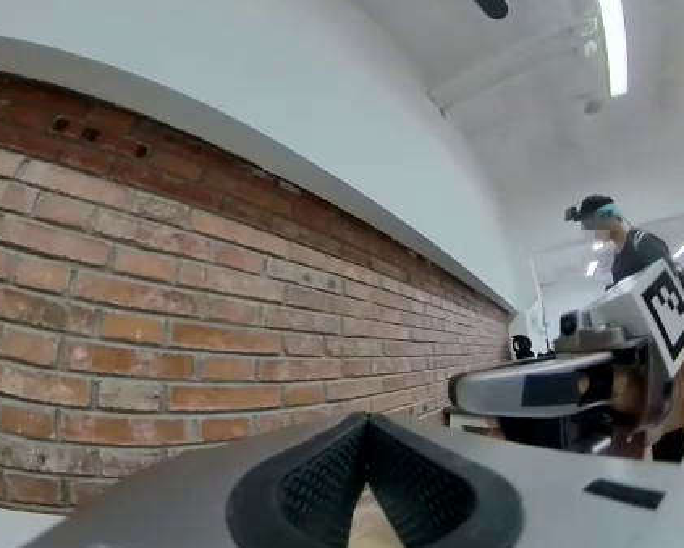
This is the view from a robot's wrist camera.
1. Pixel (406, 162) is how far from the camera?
945 mm
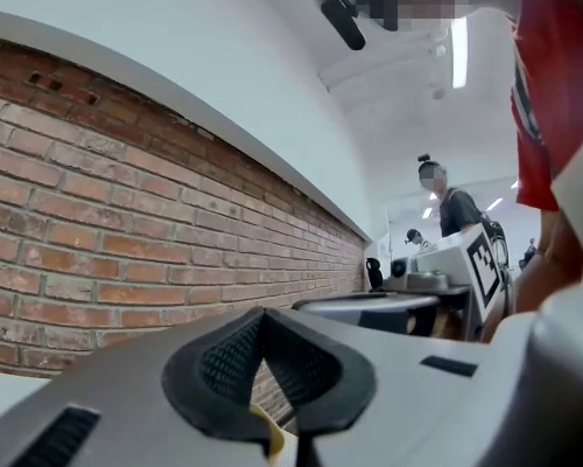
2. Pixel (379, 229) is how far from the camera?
2817 mm
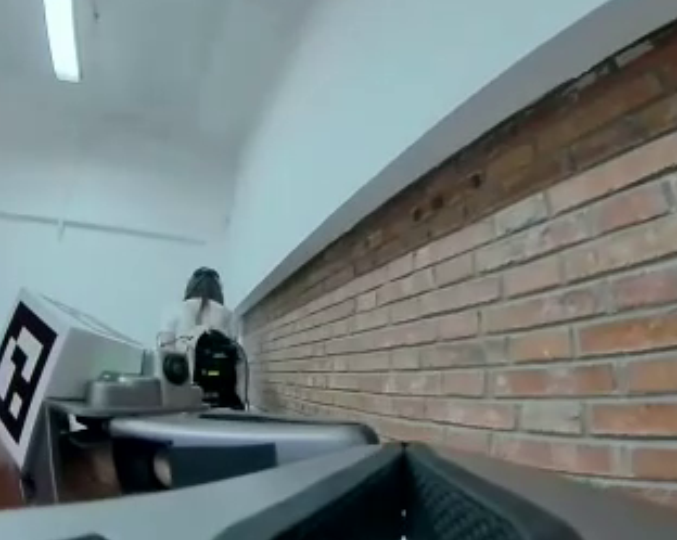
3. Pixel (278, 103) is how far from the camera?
1899 mm
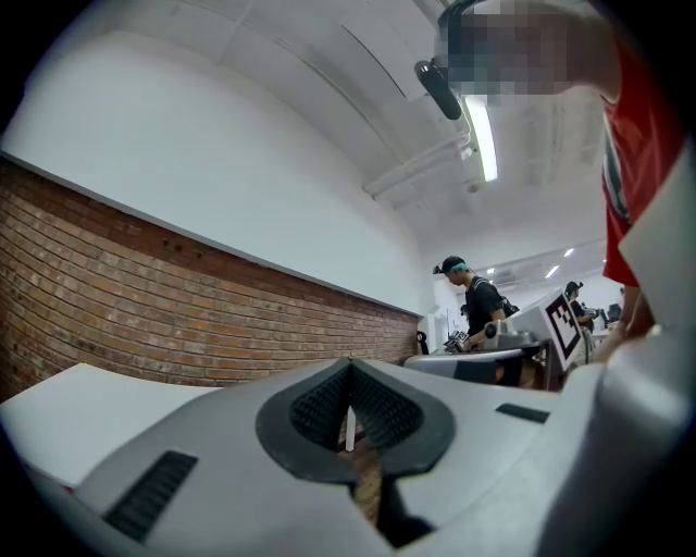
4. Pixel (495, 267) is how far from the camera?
2393 mm
